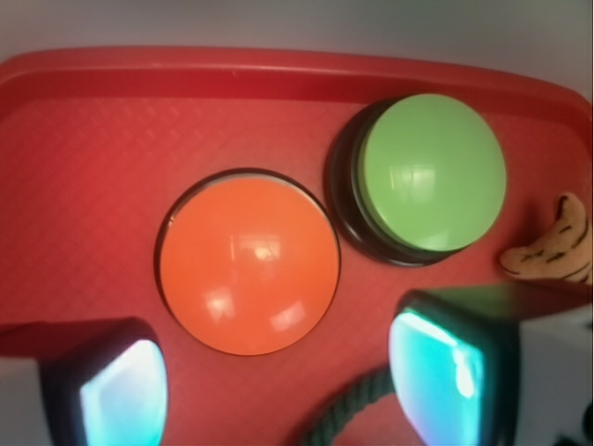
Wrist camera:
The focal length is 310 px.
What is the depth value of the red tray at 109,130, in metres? About 0.145 metres.
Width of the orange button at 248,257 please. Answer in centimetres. 7.0 centimetres, roughly.
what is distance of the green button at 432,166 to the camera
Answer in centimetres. The camera is 12.8 centimetres from the green button at 432,166.
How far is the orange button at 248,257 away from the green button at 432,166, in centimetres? approx 8.6 centimetres
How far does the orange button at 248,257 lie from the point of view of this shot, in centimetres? About 11.9 centimetres from the camera.
